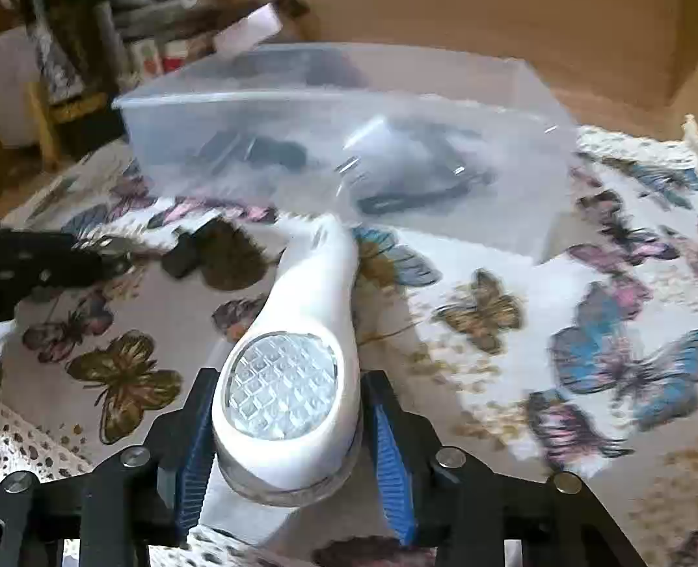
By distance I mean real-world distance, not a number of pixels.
The vector from the point at (173, 515) to the point at (294, 97) has a length of 176 mm.
A straight line from the point at (165, 148) to the point at (585, 238) would be 260 mm long.
The point at (579, 302) lies at a distance from the point at (322, 258) of about 127 mm.
The range from the camera to the point at (322, 258) is 167 mm.
